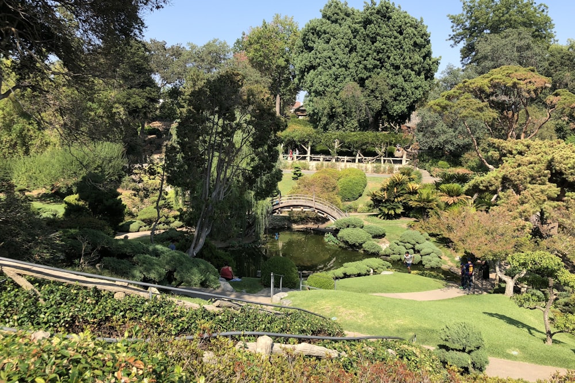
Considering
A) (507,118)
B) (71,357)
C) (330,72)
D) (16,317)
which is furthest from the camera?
(330,72)

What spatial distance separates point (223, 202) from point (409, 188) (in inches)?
736

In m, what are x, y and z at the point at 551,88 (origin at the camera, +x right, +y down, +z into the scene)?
(34.28, -13.46, 49.19)

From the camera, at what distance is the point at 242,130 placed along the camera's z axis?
702 inches

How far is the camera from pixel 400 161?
1796 inches

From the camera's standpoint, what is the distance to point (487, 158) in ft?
136

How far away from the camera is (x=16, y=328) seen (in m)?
4.73

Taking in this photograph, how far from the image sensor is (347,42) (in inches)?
1921

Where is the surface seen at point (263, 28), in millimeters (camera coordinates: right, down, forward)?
(-4049, -26964, 62688)

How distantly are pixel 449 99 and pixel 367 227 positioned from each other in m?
14.1

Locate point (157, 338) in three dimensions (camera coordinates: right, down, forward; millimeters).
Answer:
(-1819, 2066, 5309)

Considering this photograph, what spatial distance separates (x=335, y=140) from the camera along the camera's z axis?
151 feet

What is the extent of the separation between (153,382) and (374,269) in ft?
60.7

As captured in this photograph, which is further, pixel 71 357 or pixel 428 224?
pixel 428 224

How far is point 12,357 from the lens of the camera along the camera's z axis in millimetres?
3348

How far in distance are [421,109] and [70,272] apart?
4314cm

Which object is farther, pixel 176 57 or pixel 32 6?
pixel 176 57

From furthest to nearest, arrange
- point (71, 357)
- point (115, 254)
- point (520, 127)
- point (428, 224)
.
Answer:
point (520, 127) > point (428, 224) > point (115, 254) > point (71, 357)

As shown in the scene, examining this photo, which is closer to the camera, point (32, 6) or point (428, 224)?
point (32, 6)

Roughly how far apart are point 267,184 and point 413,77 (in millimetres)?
36508

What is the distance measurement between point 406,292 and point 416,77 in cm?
3718

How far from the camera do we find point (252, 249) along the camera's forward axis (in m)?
26.4

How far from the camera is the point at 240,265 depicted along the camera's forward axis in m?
22.9
